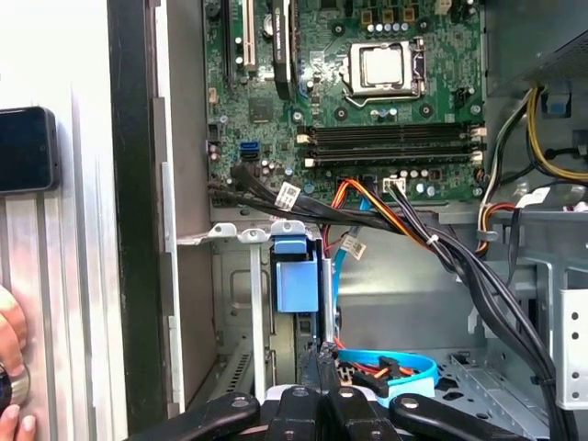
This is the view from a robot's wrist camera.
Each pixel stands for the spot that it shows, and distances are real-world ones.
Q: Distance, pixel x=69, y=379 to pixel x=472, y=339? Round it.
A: around 40 cm
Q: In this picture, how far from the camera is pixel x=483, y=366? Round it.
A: around 33 cm
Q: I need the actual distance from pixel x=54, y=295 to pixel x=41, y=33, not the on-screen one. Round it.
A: around 25 cm
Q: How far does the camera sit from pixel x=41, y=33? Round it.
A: around 35 cm
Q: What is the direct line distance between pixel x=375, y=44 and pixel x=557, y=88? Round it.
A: around 16 cm
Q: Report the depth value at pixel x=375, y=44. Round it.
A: around 32 cm
